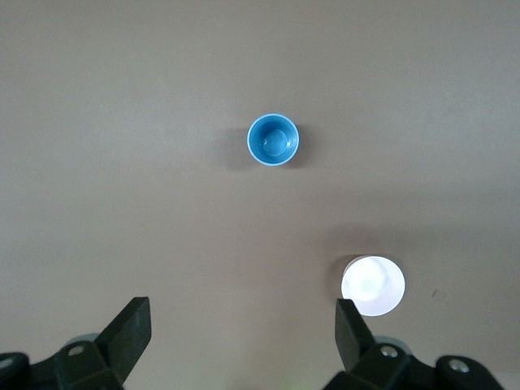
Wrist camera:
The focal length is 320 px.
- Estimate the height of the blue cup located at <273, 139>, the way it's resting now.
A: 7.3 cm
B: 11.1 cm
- A: 7.3 cm
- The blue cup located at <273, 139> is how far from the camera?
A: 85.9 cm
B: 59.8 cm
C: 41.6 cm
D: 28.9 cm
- B: 59.8 cm
